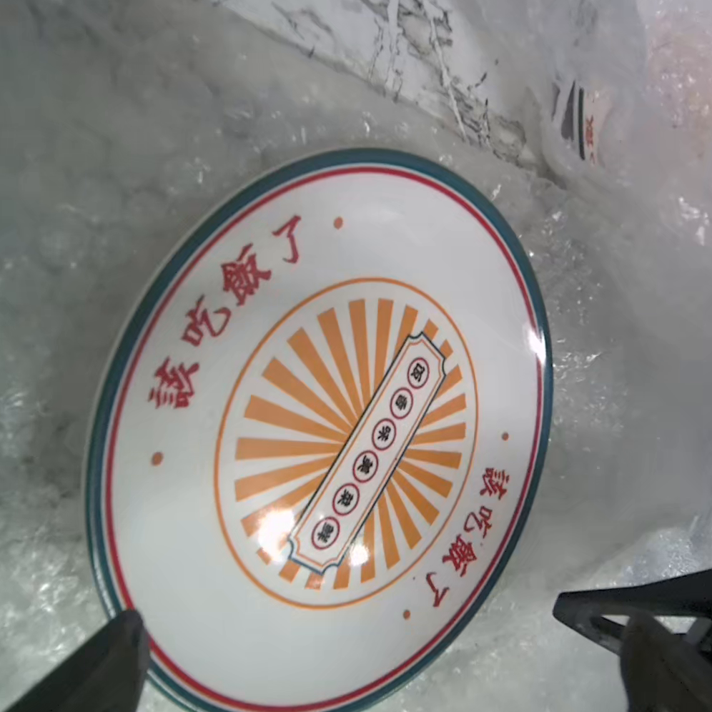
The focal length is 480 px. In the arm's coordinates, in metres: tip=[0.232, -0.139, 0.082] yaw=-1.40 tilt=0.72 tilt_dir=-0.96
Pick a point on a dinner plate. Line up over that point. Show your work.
Dinner plate: pixel (324, 412)
Where the gripper would land: (241, 509)
Error right in the image ≈ 0.031 m
Error up in the image ≈ 0.022 m
Image right, in the arm's axes = (cos(yaw), sin(yaw)) = (cos(-1.40), sin(-1.40)) = (0.170, -0.985)
Image up, in the arm's axes = (-sin(yaw), cos(yaw)) = (0.985, 0.170)
Move = error right × image right + error up × image up = 0.031 × (0.170, -0.985) + 0.022 × (0.985, 0.170) = (0.027, -0.027) m
New position = tip + move = (0.232, -0.139) + (0.027, -0.027) = (0.259, -0.166) m
Distance to move = √(0.027² + (-0.027)²) = 0.038 m
Lined up before the move (within 0.02 m)? 0.038 ≥ 0.02, so no
